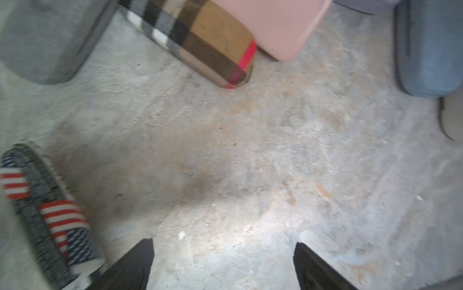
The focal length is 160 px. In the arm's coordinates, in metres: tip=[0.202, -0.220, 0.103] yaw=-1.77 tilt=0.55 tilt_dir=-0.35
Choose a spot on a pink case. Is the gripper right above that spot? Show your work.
Pink case: at (282, 22)
Spot straight below the gripper: (217, 204)
Error right in the image ≈ 0.071 m
Error up in the image ≈ 0.191 m
Image right, in the arm's axes = (cos(yaw), sin(yaw)) = (cos(-1.77), sin(-1.77)) = (-0.198, -0.980)
Image up, in the arm's axes = (-sin(yaw), cos(yaw)) = (0.980, -0.198)
Move = error right * image right + error up * image up = 0.071 * (-0.198, -0.980) + 0.191 * (0.980, -0.198) = (0.173, -0.107) m
Goal = tip + move = (0.202, -0.220) + (0.173, -0.107) = (0.375, -0.327) m
Length of the move = sqrt(0.173^2 + (-0.107)^2) = 0.203 m
Lined up (within 0.02 m)? 0.203 >= 0.02, so no
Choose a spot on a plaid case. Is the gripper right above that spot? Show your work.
Plaid case: at (192, 27)
Spot straight below the gripper: (217, 204)
Error right in the image ≈ -0.027 m
Error up in the image ≈ 0.174 m
Image right, in the arm's axes = (cos(yaw), sin(yaw)) = (cos(-1.77), sin(-1.77)) = (-0.198, -0.980)
Image up, in the arm's axes = (-sin(yaw), cos(yaw)) = (0.980, -0.198)
Move = error right * image right + error up * image up = -0.027 * (-0.198, -0.980) + 0.174 * (0.980, -0.198) = (0.176, -0.008) m
Goal = tip + move = (0.202, -0.220) + (0.176, -0.008) = (0.378, -0.228) m
Length of the move = sqrt(0.176^2 + (-0.008)^2) = 0.176 m
Lined up (within 0.02 m)? 0.176 >= 0.02, so no
